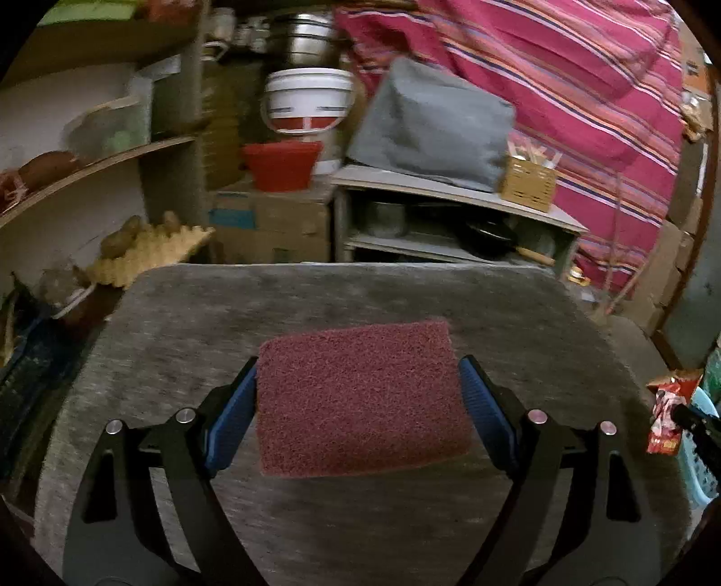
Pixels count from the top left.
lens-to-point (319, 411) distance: 3.6 inches.
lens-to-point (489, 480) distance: 6.5 inches.
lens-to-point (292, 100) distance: 28.3 inches.
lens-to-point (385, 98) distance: 28.1 inches.
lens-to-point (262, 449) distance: 3.5 inches.
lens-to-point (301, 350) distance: 3.9 inches.
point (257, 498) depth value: 5.9 inches.
